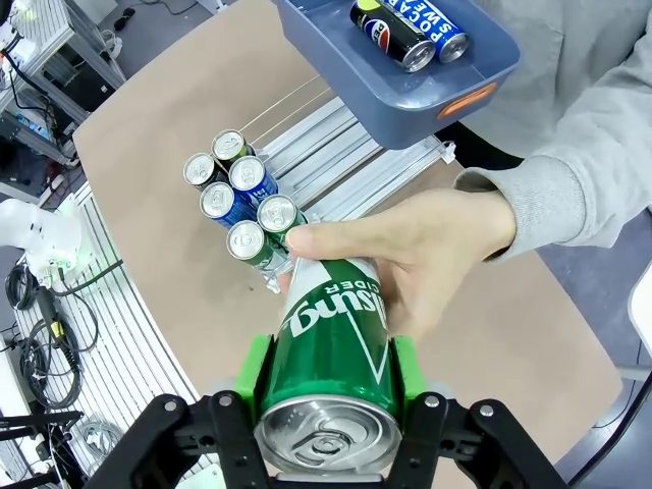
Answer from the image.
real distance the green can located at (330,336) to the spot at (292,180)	52.9 cm
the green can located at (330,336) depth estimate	11.6 cm
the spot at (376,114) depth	34.6 cm
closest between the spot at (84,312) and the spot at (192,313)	the spot at (192,313)
